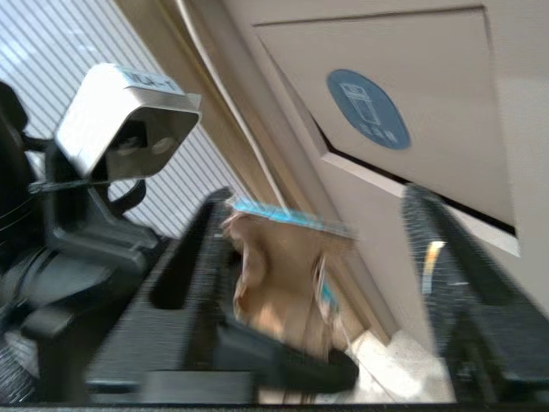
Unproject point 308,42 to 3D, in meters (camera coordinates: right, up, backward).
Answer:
(0.031, 0.148, -0.332)

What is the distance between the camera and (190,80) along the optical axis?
20.80 inches

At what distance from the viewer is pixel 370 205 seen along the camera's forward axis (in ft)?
1.563

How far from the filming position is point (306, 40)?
33.2 cm

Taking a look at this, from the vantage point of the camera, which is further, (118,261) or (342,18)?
(342,18)

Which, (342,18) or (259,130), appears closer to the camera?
(342,18)

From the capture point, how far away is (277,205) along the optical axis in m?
0.669

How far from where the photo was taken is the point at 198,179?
2.006 ft

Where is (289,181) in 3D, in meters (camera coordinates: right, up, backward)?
(0.024, 0.041, -0.601)

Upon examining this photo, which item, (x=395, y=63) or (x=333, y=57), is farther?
(x=333, y=57)

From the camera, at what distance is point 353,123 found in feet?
1.259

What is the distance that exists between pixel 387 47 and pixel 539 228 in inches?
6.30

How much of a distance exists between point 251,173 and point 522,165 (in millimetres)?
453

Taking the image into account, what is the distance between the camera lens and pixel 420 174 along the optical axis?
345mm

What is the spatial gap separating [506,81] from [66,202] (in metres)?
0.228

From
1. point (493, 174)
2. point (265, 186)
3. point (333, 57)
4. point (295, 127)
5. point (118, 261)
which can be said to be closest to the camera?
point (118, 261)

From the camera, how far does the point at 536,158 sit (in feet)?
0.671

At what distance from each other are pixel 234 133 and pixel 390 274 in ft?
1.162

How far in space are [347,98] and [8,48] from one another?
0.413 metres

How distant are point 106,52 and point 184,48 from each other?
10.0cm

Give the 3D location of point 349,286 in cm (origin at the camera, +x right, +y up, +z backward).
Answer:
(15.7, -16.9, -77.4)

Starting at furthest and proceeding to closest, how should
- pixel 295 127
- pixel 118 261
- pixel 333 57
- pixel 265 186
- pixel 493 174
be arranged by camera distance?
1. pixel 265 186
2. pixel 295 127
3. pixel 333 57
4. pixel 493 174
5. pixel 118 261

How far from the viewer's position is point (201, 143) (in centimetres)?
58.9
